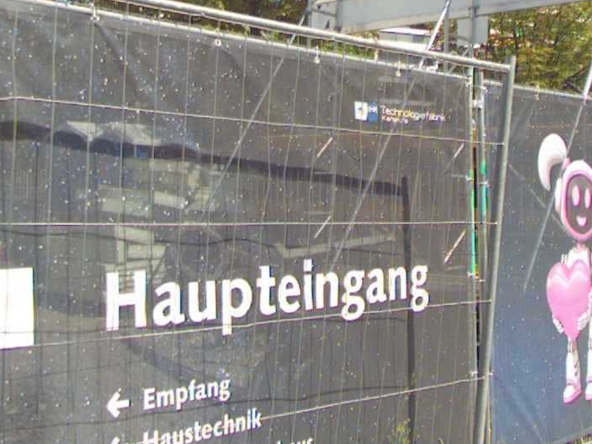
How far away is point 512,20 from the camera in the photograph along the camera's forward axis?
98.8 feet

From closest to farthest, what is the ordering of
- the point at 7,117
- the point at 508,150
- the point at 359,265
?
the point at 7,117 → the point at 359,265 → the point at 508,150

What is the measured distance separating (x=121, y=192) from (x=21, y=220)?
0.35 m

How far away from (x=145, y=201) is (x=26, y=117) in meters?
0.47

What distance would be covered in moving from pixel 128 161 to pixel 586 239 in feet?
9.46

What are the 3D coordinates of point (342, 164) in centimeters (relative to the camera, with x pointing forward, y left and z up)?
(319, -18, 21)

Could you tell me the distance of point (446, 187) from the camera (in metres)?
3.66

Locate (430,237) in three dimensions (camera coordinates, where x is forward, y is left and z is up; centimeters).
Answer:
(361, -57, -6)

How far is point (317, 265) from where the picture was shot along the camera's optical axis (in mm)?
3108

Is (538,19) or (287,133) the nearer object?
(287,133)

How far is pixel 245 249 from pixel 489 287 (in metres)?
1.53

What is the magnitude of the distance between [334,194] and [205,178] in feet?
2.05

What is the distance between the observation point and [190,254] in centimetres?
270

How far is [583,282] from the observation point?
449 centimetres

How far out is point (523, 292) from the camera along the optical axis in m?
4.11

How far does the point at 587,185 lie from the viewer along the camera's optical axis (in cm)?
453

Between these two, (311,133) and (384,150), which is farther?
(384,150)

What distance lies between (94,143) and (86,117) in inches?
3.0

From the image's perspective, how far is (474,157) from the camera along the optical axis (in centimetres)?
356

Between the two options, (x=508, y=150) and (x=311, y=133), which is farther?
(x=508, y=150)

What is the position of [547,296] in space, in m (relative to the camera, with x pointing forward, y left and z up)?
(4.24, -1.24, -0.35)

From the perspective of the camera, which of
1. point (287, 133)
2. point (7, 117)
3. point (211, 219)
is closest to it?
point (7, 117)

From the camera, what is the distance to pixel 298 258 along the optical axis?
309 cm
